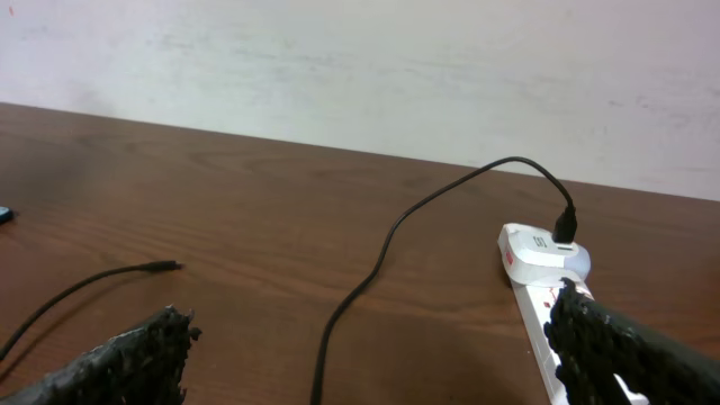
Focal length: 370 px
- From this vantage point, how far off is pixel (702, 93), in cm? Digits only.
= 49.5
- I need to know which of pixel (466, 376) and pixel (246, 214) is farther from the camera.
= pixel (246, 214)
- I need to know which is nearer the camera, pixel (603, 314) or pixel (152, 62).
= pixel (603, 314)
